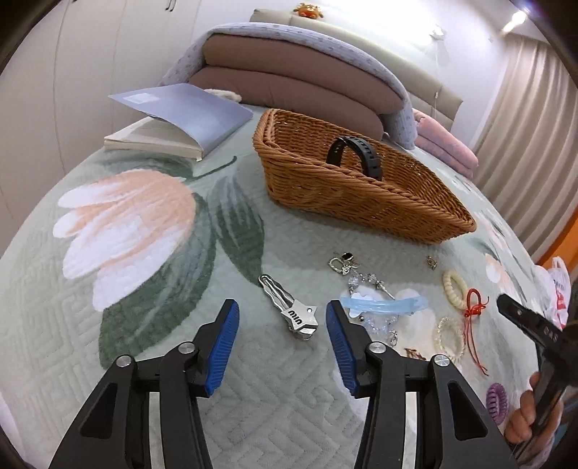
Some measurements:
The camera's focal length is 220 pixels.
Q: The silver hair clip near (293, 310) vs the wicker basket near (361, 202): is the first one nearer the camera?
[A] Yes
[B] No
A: A
